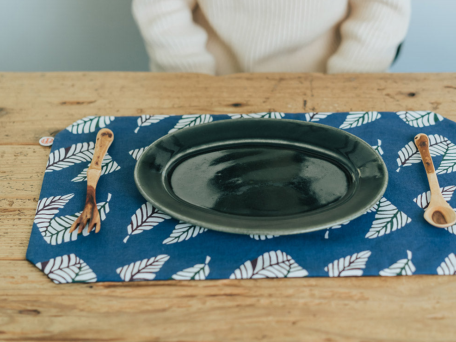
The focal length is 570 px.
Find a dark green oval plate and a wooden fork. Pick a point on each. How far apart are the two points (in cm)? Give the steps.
Dark green oval plate: pixel (262, 176), depth ≈ 55.7 cm
Wooden fork: pixel (92, 184), depth ≈ 55.3 cm
Offset across the image ≈ 16.6 cm
Depth offset = 55.7 - 55.3 = 0.4 cm
Straight-line distance = √(offset across the image² + depth offset²) = √(16.6² + 0.4²) = 16.6 cm
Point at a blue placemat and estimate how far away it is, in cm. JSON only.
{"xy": [262, 258], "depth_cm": 49.1}
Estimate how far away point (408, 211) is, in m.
0.530
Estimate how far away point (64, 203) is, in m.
0.543
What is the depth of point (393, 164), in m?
0.586
